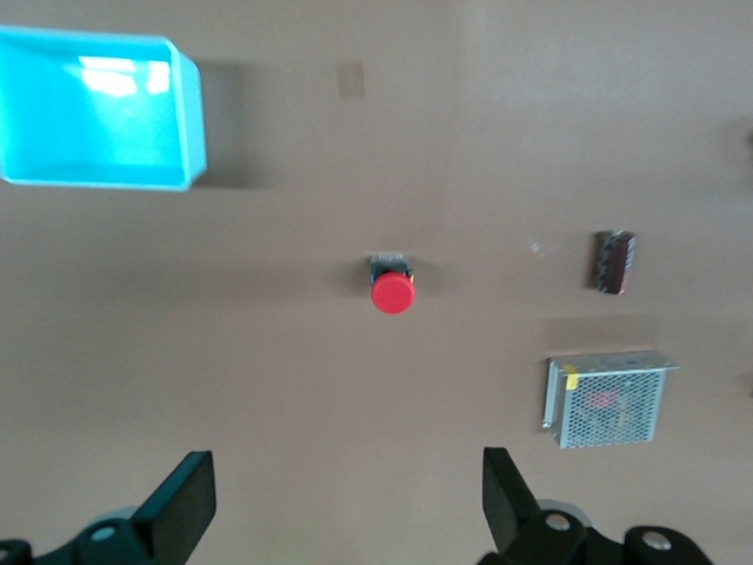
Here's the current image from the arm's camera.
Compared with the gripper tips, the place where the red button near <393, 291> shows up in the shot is higher.
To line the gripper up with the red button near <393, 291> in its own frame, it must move 3.8 centimeters up.
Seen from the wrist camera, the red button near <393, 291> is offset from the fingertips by 2.2 centimeters right.
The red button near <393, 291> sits 40.4 centimeters from the camera.
